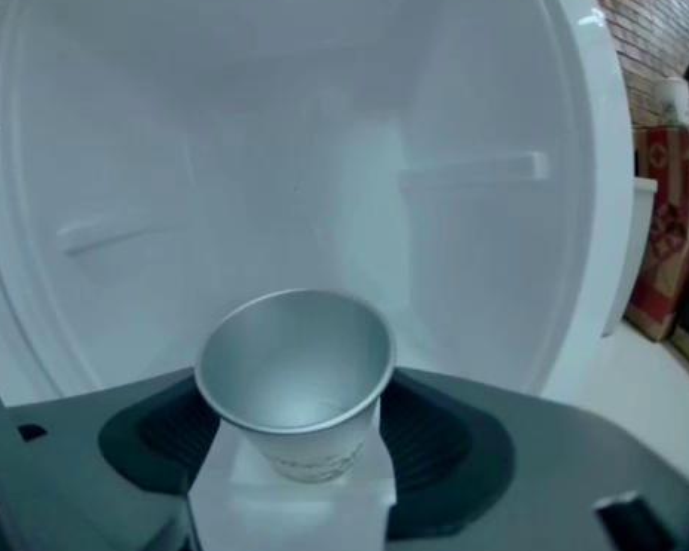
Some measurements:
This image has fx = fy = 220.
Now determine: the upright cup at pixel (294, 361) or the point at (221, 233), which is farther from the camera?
the point at (221, 233)
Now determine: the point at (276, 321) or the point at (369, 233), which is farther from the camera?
the point at (369, 233)
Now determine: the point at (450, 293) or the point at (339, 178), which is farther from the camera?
the point at (450, 293)
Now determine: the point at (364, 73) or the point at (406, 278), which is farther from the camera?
the point at (406, 278)
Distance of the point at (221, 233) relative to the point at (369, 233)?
approximately 15.3 cm
